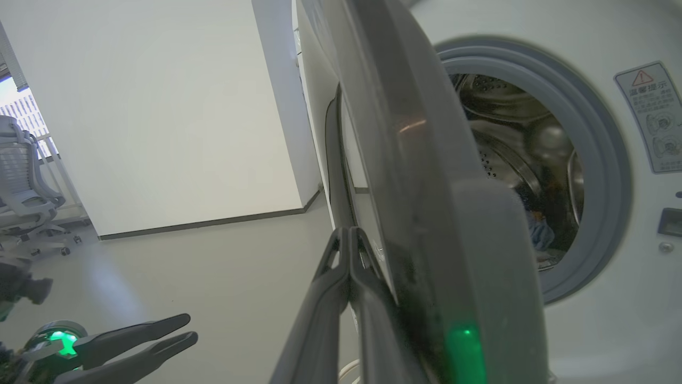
What's the z-distance of the spot at pixel <272, 175> from the camera? 148 centimetres, roughly.
From the camera's point of view, which is nearer: the spot at pixel <245, 174> or the spot at pixel <236, 69>? The spot at pixel <236, 69> is the nearer one.
Say the depth of the spot at pixel <621, 255>. That's 21 centimetres.
